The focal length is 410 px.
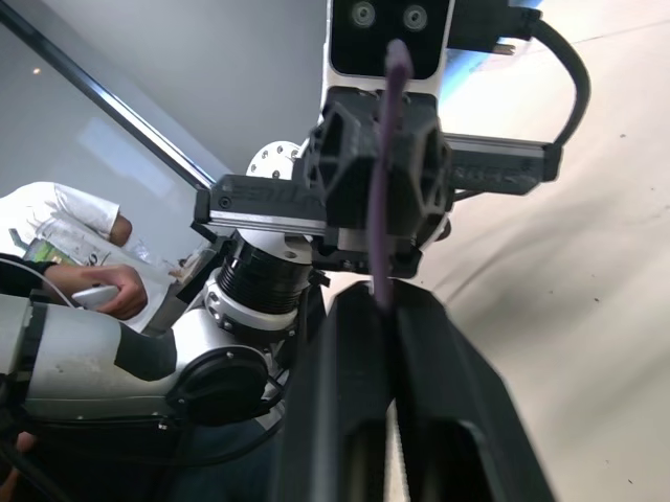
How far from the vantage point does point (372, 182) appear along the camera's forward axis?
0.08 m

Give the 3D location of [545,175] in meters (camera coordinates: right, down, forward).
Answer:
(0.072, -0.026, 0.140)

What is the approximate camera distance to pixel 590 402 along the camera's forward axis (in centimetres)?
17.6

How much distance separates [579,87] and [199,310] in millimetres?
253

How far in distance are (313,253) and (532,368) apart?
145mm

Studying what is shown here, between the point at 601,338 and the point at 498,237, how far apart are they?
12.4cm

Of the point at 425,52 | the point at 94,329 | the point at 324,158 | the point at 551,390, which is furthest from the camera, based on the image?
the point at 94,329

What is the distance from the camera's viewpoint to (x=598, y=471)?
0.16 meters

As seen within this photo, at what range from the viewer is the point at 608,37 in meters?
0.39

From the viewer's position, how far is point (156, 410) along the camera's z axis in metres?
0.26

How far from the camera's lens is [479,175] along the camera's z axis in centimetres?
14.3

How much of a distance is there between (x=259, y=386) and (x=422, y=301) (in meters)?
0.23

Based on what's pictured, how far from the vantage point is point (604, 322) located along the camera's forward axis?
7.73 inches

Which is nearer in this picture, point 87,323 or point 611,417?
point 611,417

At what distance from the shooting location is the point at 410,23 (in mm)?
138

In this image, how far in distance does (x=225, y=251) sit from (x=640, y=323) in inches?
9.02

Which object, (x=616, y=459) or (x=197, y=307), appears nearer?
(x=616, y=459)

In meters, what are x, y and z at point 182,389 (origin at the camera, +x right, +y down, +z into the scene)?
(-0.097, 0.088, 0.261)

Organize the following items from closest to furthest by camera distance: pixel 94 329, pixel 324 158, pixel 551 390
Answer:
1. pixel 324 158
2. pixel 551 390
3. pixel 94 329

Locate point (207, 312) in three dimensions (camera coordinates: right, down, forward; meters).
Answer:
(-0.088, 0.042, 0.284)

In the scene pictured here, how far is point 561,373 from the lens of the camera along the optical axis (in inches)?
7.67

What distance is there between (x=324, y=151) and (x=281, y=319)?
202 mm

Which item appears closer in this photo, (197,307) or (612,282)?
(612,282)
